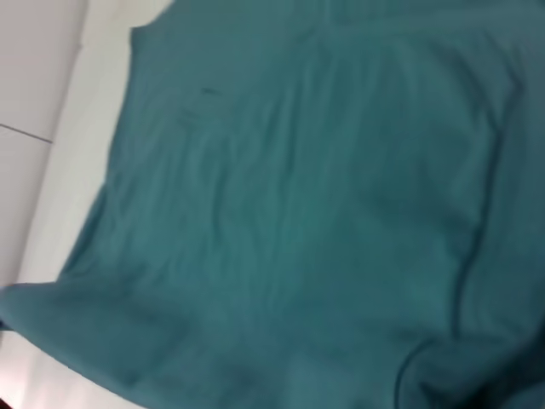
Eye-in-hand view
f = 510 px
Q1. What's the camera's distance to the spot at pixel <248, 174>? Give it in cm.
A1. 37.4

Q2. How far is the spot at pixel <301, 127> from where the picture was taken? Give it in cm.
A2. 34.1

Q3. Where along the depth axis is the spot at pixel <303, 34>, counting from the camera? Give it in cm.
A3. 36.4

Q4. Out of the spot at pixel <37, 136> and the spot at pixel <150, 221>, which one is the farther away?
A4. spot at pixel <37, 136>

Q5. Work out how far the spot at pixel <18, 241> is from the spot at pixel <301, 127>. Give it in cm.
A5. 74.7

